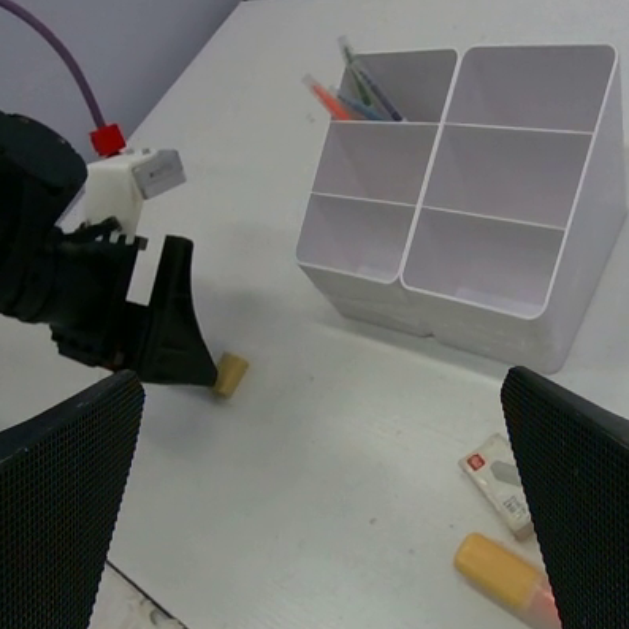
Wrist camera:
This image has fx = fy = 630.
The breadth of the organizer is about 211 mm.
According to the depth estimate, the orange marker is 445 mm from the camera.
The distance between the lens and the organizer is 359 mm.
